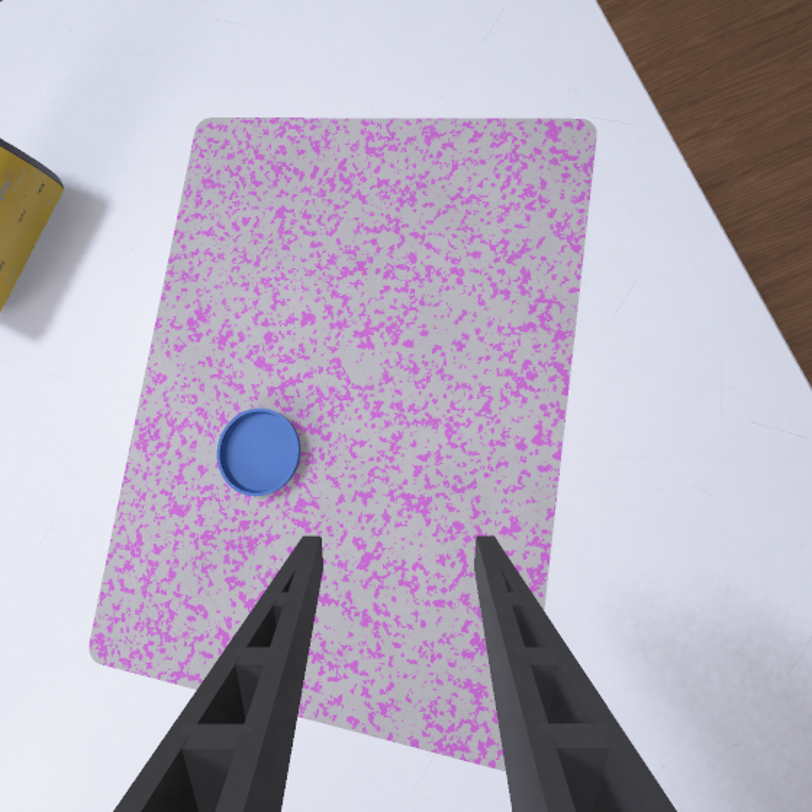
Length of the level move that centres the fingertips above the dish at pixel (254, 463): 4.8 inches
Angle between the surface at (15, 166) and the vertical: 20 deg
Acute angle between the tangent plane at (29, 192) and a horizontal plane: 90 deg
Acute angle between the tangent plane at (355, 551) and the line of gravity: 90 deg
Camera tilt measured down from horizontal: 77 deg
